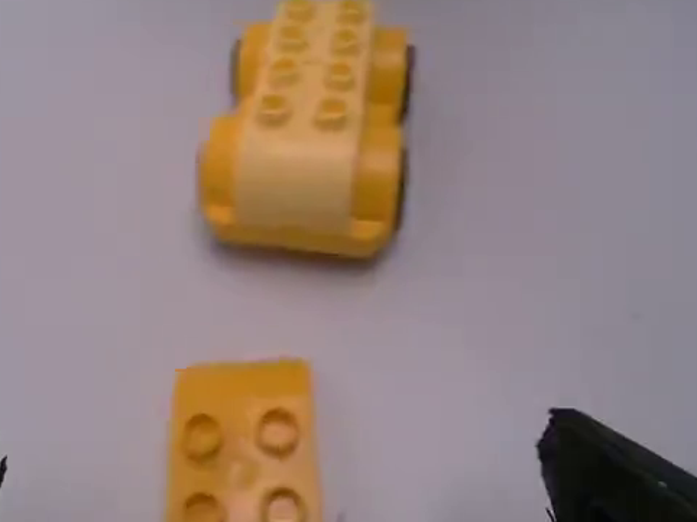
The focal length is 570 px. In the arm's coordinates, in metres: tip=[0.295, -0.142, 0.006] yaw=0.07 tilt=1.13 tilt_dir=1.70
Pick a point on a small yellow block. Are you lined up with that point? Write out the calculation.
Small yellow block: pixel (243, 472)
Going straight down, the gripper lands at: (285, 485)
Gap right in the picture ≈ -0.009 m
Gap up in the picture ≈ 0.004 m
Picture right, in the arm's axes = (cos(yaw), sin(yaw)) = (cos(0.07), sin(0.07)) = (0.998, 0.070)
Picture up, in the arm's axes = (-sin(yaw), cos(yaw)) = (-0.070, 0.998)
Move = gap right × picture right + gap up × picture up = -0.009 × (0.998, 0.070) + 0.004 × (-0.070, 0.998) = (-0.009, 0.003) m
Goal = tip + move = (0.295, -0.142) + (-0.009, 0.003) = (0.286, -0.139) m
Length of the move = √((-0.009)² + 0.003²) = 0.009 m
Lined up (within 0.02 m)? 0.009 < 0.02, so yes
